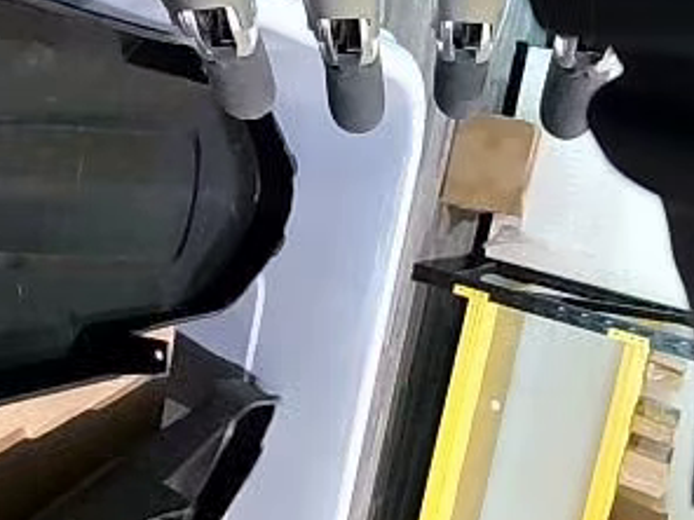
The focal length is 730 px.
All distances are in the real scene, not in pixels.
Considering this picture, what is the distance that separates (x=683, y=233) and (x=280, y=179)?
328 millimetres

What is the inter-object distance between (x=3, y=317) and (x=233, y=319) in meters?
0.115

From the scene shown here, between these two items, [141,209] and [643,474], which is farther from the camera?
[643,474]

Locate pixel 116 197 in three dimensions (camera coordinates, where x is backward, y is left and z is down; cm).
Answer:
(-35.7, 10.9, -2.9)

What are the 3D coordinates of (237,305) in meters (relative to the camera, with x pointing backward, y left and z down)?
(-0.405, 0.059, 0.025)

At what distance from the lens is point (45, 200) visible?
1.096ft

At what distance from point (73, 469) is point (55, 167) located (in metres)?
0.144

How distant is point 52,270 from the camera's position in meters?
0.345

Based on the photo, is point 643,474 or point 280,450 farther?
point 643,474

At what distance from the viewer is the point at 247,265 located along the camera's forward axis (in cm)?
40.0

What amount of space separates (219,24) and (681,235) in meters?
0.115

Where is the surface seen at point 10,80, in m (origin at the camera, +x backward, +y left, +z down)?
(-0.308, 0.135, -0.072)

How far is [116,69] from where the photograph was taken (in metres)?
0.339

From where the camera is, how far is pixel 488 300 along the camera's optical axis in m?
1.243

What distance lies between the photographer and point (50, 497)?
35.2 centimetres

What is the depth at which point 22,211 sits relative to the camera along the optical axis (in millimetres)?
329

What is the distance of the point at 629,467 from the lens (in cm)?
121.1

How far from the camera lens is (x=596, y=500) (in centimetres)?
117.8

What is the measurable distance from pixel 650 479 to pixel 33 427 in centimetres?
111.7

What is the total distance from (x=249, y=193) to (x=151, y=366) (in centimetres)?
10.3
